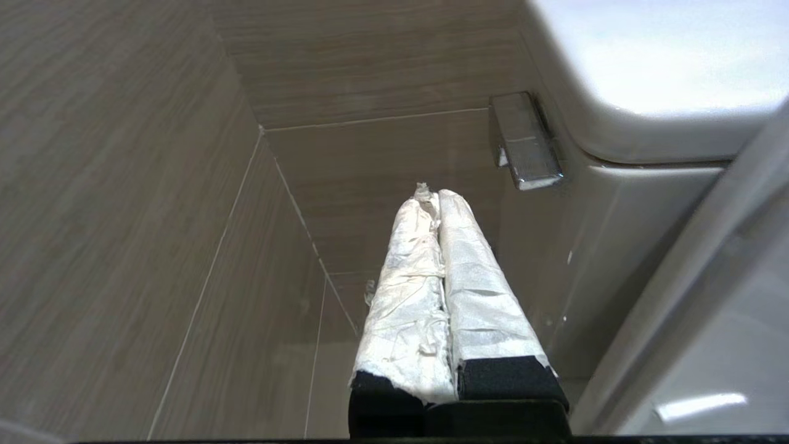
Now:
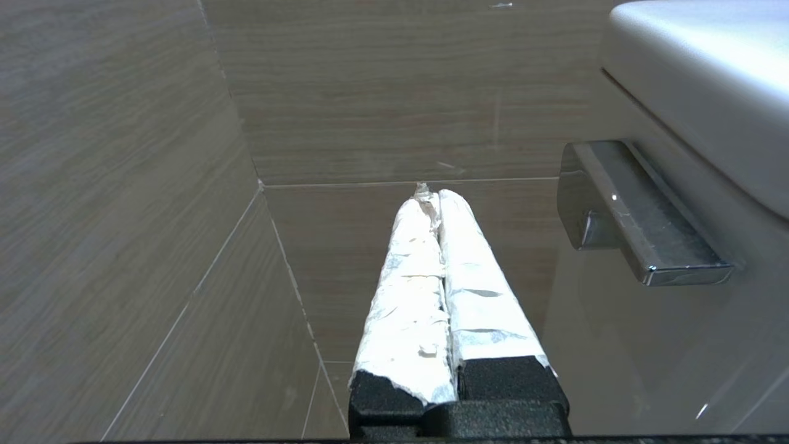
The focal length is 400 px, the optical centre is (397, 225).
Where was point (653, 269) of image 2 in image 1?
[522, 181]
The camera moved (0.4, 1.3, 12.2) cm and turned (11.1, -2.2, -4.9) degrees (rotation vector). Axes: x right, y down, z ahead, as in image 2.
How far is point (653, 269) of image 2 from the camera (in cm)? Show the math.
Same point in image 1: (522, 181)
Lens distortion: small
With the camera's turn undone = (522, 181) rotated by (-11.1, 2.2, 4.9) degrees = (539, 270)
Shift in x = 539 - 653 = -114 px
Pixels from centre = 539 - 397 = 142 px
Depth = (focal length × move right - pixels from centre × move ahead) / shift = (400 × 0.4 - 142 × 12.2) / (-114) = (160 - 1732.4) / (-114) = -1572.4 / (-114) = 13.8 cm
